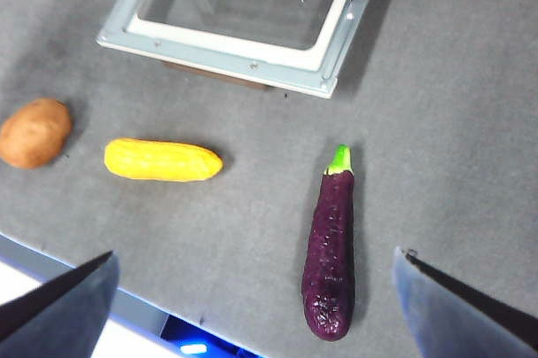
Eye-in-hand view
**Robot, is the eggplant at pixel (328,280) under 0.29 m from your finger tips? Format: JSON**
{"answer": true}

